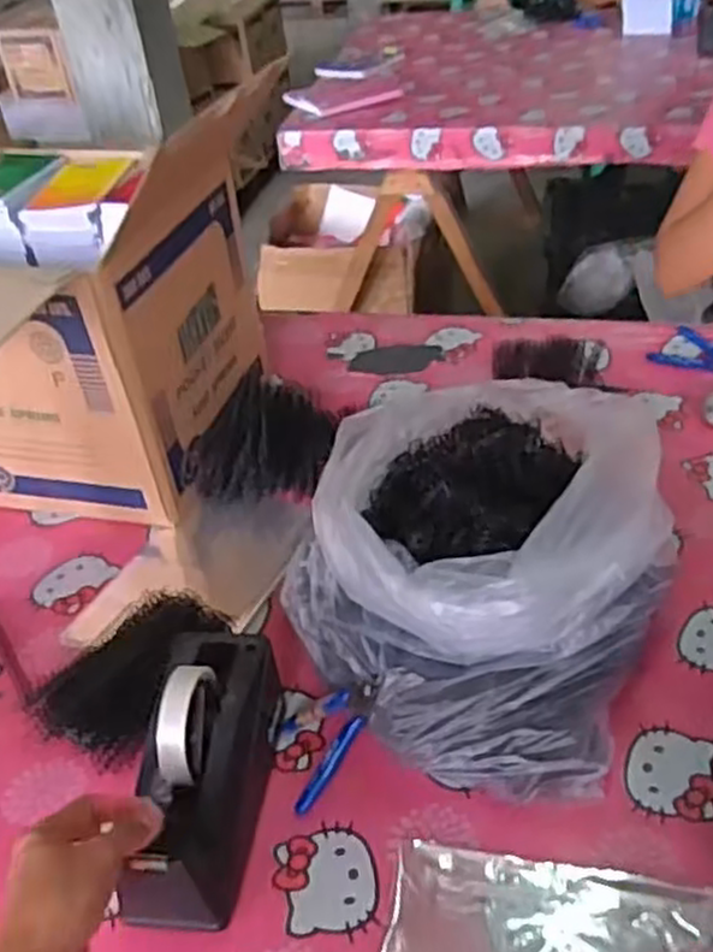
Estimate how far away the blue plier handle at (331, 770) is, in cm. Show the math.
Opposite edges: (360, 715), (298, 816)
Real span ≈ 9.1 cm
Span in pixels = √((360 − 298)² + (816 − 715)²) = 119 px
Focal length ≈ 870 px
Distance = focal length × real span ÷ span in pixels = 870 × 9.1 ÷ 119 = 66.5 cm
